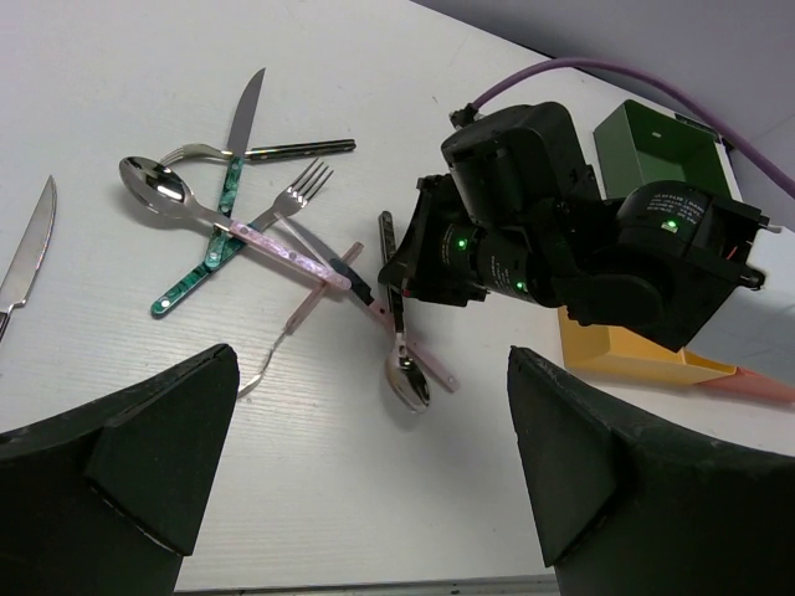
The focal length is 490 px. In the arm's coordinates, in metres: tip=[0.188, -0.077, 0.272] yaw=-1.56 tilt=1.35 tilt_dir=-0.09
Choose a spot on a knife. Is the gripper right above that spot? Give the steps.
Knife: pixel (26, 257)
Going straight down, the gripper lands at: (240, 460)
Error right in the picture ~ -0.178 m
Error up in the picture ~ 0.138 m
Picture right, in the arm's axes = (cos(yaw), sin(yaw)) = (cos(-1.56), sin(-1.56)) = (0.011, -1.000)
Picture up, in the arm's axes = (-sin(yaw), cos(yaw)) = (1.000, 0.011)
Move = error right * picture right + error up * picture up = -0.178 * (0.011, -1.000) + 0.138 * (1.000, 0.011) = (0.136, 0.180) m
Target = tip + move = (0.188, -0.077) + (0.136, 0.180) = (0.324, 0.103) m
Length of the move = sqrt(0.136**2 + 0.180**2) = 0.226 m
Lined up (within 0.02 m)? 0.226 >= 0.02, so no
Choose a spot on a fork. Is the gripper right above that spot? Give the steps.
Fork: pixel (311, 180)
Going straight down, the gripper lands at: (240, 460)
Error right in the picture ~ 0.033 m
Error up in the picture ~ 0.272 m
Picture right, in the arm's axes = (cos(yaw), sin(yaw)) = (cos(-1.56), sin(-1.56)) = (0.011, -1.000)
Picture up, in the arm's axes = (-sin(yaw), cos(yaw)) = (1.000, 0.011)
Move = error right * picture right + error up * picture up = 0.033 * (0.011, -1.000) + 0.272 * (1.000, 0.011) = (0.272, -0.030) m
Target = tip + move = (0.188, -0.077) + (0.272, -0.030) = (0.460, -0.107) m
Length of the move = sqrt(0.272**2 + (-0.030)**2) = 0.274 m
Lined up (within 0.02 m)? 0.274 >= 0.02, so no
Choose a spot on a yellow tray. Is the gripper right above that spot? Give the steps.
Yellow tray: pixel (598, 348)
Going straight down, the gripper lands at: (240, 460)
Error right in the picture ~ 0.326 m
Error up in the picture ~ 0.119 m
Picture right, in the arm's axes = (cos(yaw), sin(yaw)) = (cos(-1.56), sin(-1.56)) = (0.011, -1.000)
Picture up, in the arm's axes = (-sin(yaw), cos(yaw)) = (1.000, 0.011)
Move = error right * picture right + error up * picture up = 0.326 * (0.011, -1.000) + 0.119 * (1.000, 0.011) = (0.123, -0.325) m
Target = tip + move = (0.188, -0.077) + (0.123, -0.325) = (0.311, -0.402) m
Length of the move = sqrt(0.123**2 + (-0.325)**2) = 0.347 m
Lined up (within 0.02 m)? 0.347 >= 0.02, so no
